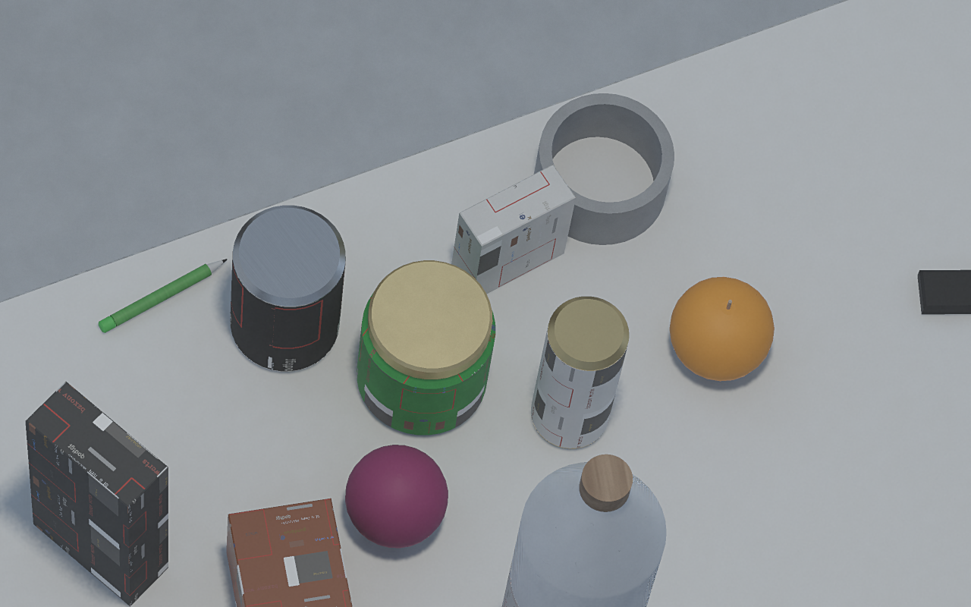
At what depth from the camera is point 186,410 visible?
8.505 ft

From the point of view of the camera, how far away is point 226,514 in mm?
2562

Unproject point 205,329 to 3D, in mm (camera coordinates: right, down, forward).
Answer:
(-189, 18, 2619)

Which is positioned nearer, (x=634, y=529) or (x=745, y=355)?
(x=634, y=529)

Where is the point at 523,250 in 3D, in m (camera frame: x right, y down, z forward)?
(0.026, -0.036, 2.615)

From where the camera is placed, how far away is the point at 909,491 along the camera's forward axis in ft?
8.551

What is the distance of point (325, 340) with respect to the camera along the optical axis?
8.491 feet

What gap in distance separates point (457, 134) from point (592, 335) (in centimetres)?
106.2

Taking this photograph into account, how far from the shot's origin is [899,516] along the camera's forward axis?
259.8 cm

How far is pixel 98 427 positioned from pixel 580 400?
32.8 cm

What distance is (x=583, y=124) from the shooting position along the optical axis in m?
2.685

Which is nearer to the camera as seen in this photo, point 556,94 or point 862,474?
point 862,474

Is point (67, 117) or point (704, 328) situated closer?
point (704, 328)

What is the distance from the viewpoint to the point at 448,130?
11.594 ft

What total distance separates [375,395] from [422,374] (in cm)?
6.7

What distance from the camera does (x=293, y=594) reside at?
2.469m

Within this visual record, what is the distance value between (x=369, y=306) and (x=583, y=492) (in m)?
0.319
